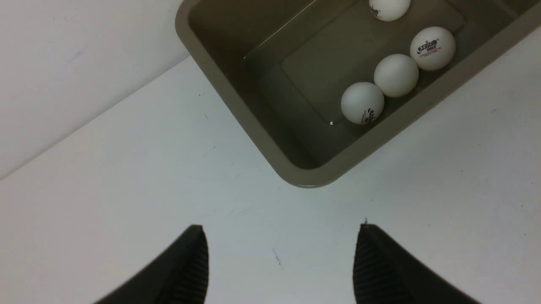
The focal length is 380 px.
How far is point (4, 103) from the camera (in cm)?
36.9
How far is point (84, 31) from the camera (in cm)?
34.9
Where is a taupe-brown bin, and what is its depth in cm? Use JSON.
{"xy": [282, 52], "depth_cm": 41.6}
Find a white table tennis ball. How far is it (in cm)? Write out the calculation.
Pixel: (433, 50)
Endpoints: (420, 31), (446, 64)
Size in pixels = sqrt((446 - 420)^2 + (64 - 31)^2) = 42 px
Actual size: about 3.9 cm
Depth = focal length * actual size / size in pixels = 380 * 3.9 / 42 = 35.3 cm
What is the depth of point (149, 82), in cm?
45.5
